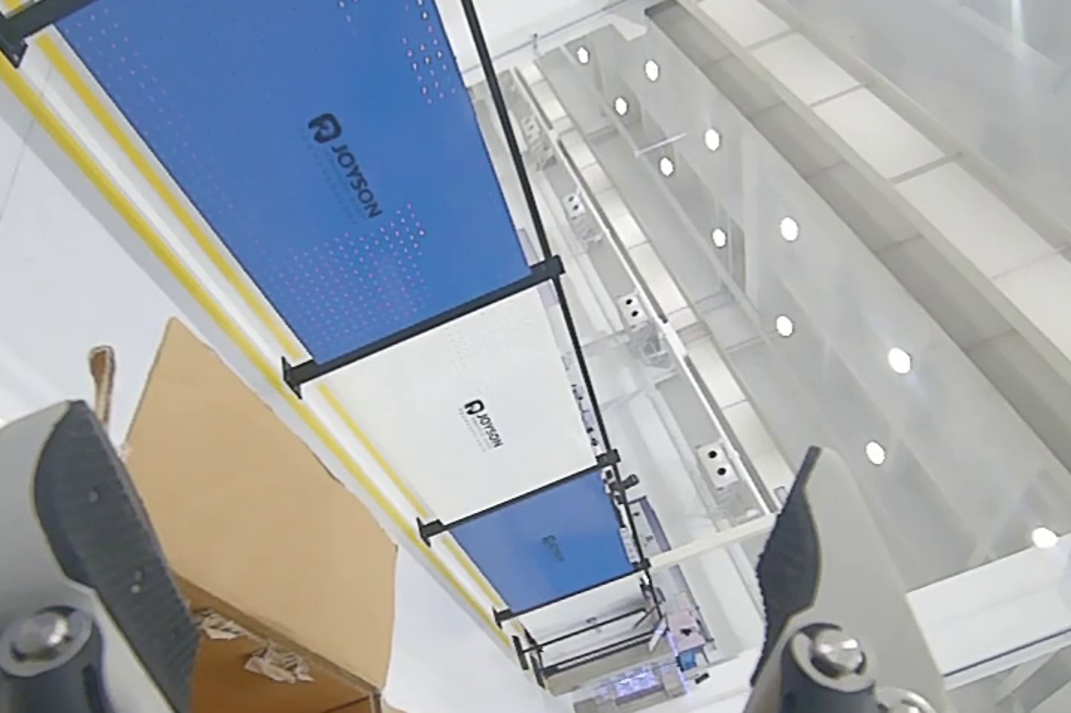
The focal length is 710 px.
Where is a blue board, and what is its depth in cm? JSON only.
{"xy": [284, 64], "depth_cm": 197.5}
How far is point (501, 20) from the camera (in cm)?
769.6
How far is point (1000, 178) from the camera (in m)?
6.060
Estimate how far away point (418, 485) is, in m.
3.552
